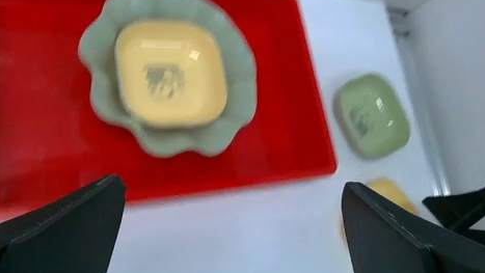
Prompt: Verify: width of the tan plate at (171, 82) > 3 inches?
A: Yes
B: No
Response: A: Yes

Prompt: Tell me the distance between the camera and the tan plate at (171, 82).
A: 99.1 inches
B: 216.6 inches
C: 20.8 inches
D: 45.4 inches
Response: C: 20.8 inches

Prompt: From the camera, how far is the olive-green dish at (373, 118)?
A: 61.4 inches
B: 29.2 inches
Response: B: 29.2 inches

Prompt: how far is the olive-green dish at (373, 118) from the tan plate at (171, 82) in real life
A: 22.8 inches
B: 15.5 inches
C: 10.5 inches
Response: B: 15.5 inches

